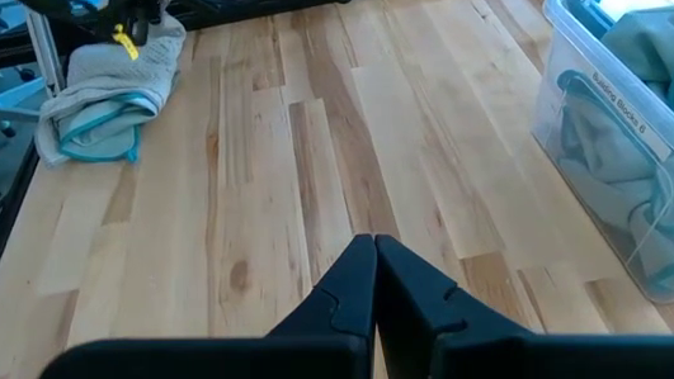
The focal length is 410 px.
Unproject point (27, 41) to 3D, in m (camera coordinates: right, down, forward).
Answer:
(-0.504, -0.242, 0.662)

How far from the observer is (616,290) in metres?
0.337

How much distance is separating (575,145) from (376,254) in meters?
0.355

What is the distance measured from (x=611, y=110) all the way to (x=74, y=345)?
1.579ft

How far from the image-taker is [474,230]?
38.5cm

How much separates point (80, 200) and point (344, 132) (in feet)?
1.012

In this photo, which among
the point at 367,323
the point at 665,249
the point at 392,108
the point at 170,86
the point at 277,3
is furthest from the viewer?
the point at 277,3

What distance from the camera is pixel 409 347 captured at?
7.3cm

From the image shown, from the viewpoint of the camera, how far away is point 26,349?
36.5 centimetres

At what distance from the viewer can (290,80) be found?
548 mm

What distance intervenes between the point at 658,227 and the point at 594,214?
0.244ft

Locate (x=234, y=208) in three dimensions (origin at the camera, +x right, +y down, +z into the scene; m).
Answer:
(-0.107, 0.020, 0.432)

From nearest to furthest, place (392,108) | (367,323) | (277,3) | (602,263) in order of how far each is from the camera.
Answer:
(367,323) → (602,263) → (392,108) → (277,3)

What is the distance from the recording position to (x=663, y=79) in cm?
33.7

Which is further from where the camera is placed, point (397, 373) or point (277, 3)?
point (277, 3)

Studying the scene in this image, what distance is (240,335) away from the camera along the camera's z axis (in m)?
0.351

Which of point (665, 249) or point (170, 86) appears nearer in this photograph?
point (665, 249)

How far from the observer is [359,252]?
92 mm

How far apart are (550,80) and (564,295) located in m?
0.200

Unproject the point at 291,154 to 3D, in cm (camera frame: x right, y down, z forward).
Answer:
(-5.2, -4.1, 46.9)

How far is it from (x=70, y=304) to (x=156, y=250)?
8.8 cm

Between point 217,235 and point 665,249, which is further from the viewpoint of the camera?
point 217,235

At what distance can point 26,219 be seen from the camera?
45.5 centimetres
